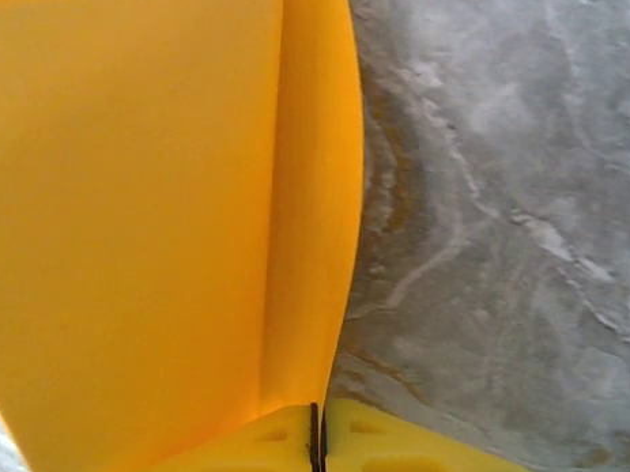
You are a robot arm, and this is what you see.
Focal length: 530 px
Camera-to-surface at <498, 214> range in mm? The camera sees the surface at <498, 214> at a depth of 87 mm.
Quick one: depth of the surface at <599, 333> in mm? The estimated depth of the surface at <599, 333> from the camera is 84 mm.
How far is the surface at <418, 31> from me, looking through this camera in mm? The surface at <418, 31> sits 87 mm from the camera.
